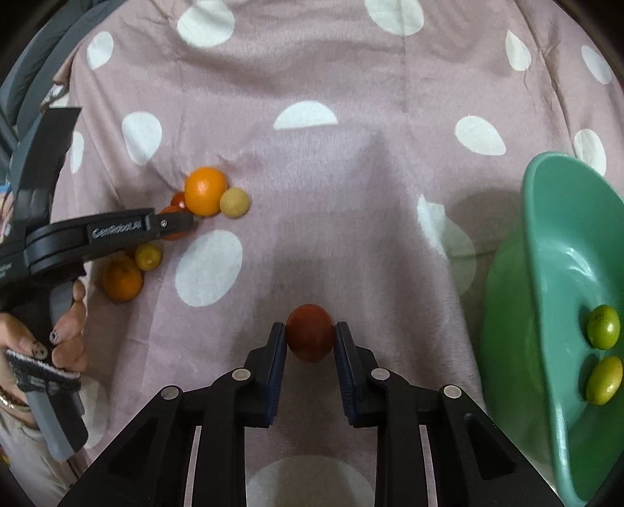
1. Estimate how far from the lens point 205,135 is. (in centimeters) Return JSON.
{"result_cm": 20.7}
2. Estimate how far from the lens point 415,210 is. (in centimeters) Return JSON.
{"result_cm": 12.6}
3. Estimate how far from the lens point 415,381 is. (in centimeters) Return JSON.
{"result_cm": 9.9}
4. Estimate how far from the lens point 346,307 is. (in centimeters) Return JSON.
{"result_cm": 13.7}
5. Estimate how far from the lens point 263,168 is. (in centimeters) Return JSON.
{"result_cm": 20.2}
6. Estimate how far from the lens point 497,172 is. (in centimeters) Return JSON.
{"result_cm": 16.9}
